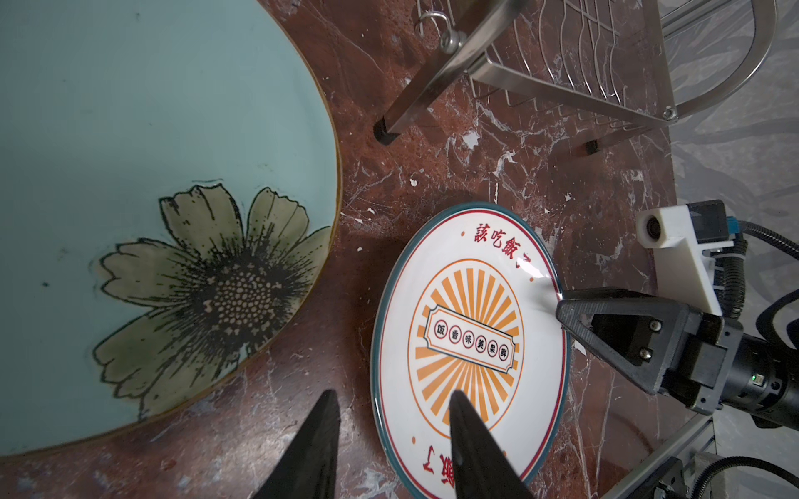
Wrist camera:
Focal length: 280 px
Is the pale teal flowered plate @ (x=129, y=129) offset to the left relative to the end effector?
yes
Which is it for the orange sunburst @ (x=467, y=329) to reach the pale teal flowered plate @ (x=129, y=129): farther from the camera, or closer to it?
closer
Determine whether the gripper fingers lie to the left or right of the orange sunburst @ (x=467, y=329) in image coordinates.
left
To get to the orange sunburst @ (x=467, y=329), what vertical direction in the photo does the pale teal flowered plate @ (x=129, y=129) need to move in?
down
